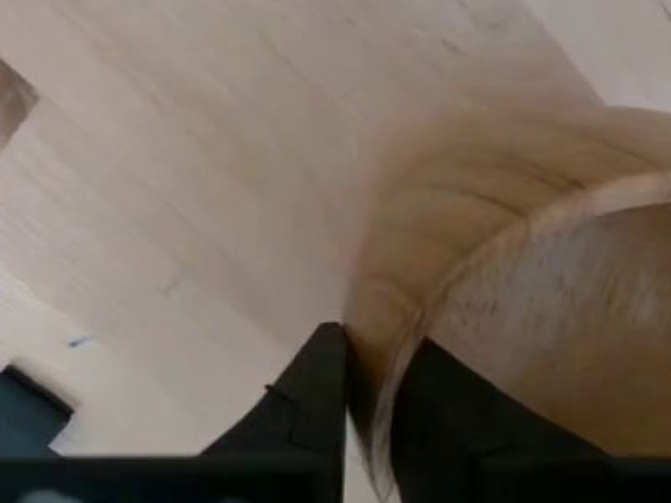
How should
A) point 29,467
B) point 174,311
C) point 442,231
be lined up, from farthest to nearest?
1. point 174,311
2. point 442,231
3. point 29,467

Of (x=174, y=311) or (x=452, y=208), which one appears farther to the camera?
(x=174, y=311)

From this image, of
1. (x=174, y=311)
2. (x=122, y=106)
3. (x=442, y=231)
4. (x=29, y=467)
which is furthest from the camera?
(x=174, y=311)

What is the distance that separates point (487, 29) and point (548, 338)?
0.08 meters

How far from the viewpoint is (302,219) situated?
0.464 feet

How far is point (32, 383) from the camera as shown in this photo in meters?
0.16

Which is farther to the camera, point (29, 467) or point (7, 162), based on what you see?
point (7, 162)

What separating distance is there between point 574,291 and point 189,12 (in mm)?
117

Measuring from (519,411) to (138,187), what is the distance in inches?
4.22

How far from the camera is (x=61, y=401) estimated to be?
16.1 cm

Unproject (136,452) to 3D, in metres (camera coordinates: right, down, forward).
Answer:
(-0.063, 0.064, 0.169)

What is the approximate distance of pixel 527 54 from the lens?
128 mm

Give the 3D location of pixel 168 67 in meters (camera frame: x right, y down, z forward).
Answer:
(-0.040, -0.044, 0.127)

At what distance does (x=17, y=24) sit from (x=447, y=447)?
130 mm

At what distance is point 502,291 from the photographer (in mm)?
140

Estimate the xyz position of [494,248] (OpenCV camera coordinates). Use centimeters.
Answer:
(2.3, 0.0, 7.8)

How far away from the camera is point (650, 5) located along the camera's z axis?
0.12 m

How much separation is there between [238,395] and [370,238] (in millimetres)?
63

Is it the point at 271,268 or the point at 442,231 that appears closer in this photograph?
the point at 442,231

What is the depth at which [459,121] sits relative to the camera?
5.23 inches

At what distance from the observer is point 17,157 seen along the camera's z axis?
5.27 inches

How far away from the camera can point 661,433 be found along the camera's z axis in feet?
0.43

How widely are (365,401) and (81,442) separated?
12.1 centimetres
